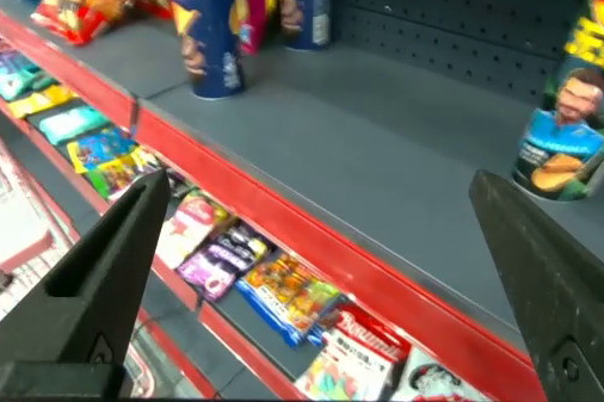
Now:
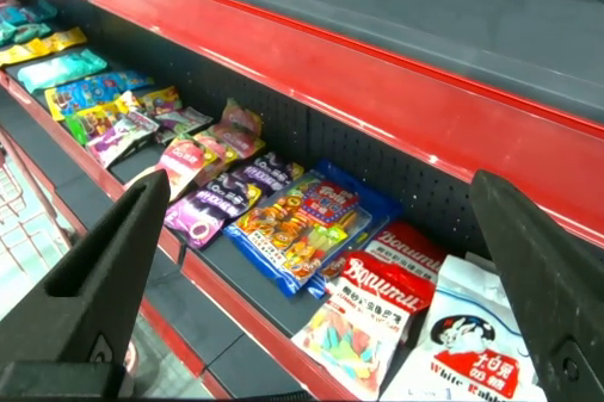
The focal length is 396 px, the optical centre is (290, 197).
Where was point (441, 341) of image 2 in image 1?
[416, 387]
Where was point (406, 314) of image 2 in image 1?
[388, 364]
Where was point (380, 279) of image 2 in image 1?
[367, 331]
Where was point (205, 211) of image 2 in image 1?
[218, 266]
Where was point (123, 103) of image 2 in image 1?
[138, 155]
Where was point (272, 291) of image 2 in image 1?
[278, 341]
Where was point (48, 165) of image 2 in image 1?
[63, 198]
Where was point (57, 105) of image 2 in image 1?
[79, 159]
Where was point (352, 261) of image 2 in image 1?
[344, 314]
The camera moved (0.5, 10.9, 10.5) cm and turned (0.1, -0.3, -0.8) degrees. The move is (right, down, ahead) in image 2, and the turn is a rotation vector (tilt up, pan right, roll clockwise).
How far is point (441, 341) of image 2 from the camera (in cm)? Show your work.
In image 1: (416, 387)
Lens distortion: small
Corrected for the turn = (416, 387) rotated by (-0.1, 0.3, 0.8) degrees = (416, 390)
Parallax in y = 390 - 341 = 49 px
Pixels from centre = 390 - 197 = 193 px
Depth = (focal length * move down - pixels from centre * move ahead) / parallax = (396 * 10.9 - 193 * 10.5) / 49 = (4316.4 - 2026.5) / 49 = 2289.9 / 49 = 46.7 cm
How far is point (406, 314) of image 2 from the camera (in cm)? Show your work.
In image 1: (388, 364)
Lens distortion: small
Corrected for the turn = (388, 364) rotated by (-0.1, 0.3, 0.8) degrees = (388, 366)
Parallax in y = 366 - 314 = 52 px
Pixels from centre = 366 - 197 = 169 px
Depth = (focal length * move down - pixels from centre * move ahead) / parallax = (396 * 10.9 - 169 * 10.5) / 52 = (4316.4 - 1774.5) / 52 = 2541.9 / 52 = 48.9 cm
